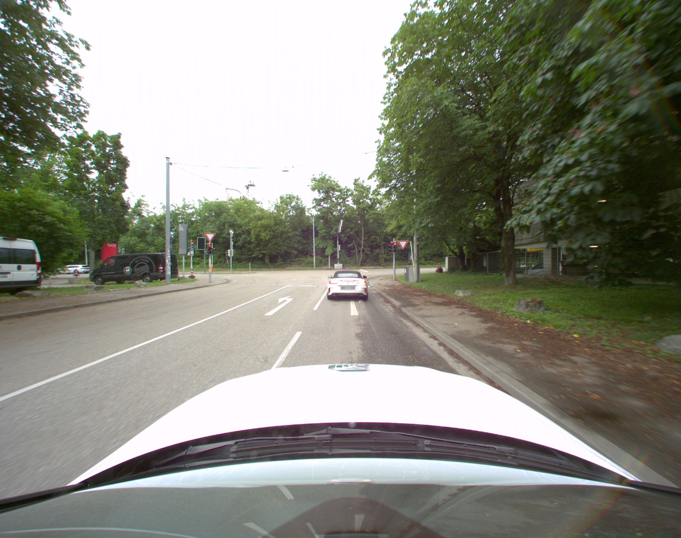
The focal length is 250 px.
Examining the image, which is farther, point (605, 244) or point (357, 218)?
point (357, 218)

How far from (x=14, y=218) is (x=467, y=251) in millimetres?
32139

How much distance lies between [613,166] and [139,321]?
34.8ft

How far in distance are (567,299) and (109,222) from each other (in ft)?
105

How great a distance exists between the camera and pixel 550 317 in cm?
568

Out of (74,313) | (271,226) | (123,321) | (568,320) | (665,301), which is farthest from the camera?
(271,226)

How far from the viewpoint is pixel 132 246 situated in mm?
46513

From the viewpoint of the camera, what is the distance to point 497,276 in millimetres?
17007

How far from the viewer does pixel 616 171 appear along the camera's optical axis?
148 inches

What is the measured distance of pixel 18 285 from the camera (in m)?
10.9

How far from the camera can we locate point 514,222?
205 inches

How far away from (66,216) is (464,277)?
2542cm

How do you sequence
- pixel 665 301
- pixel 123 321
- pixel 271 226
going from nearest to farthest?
pixel 665 301, pixel 123 321, pixel 271 226

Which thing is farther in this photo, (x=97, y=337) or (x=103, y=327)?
(x=103, y=327)

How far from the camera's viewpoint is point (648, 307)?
556 centimetres

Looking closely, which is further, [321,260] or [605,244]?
[321,260]

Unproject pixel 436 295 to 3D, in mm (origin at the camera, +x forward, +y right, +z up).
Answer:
(11231, 4012, -1220)

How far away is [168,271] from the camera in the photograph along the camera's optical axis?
18295 millimetres

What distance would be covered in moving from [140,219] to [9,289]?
4797 centimetres

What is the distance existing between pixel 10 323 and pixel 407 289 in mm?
14880

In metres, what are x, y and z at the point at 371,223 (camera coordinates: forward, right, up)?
(47.34, 4.78, 8.03)

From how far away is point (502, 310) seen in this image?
7.02 m

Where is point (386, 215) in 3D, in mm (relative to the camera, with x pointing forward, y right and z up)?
(15875, 2576, 3171)
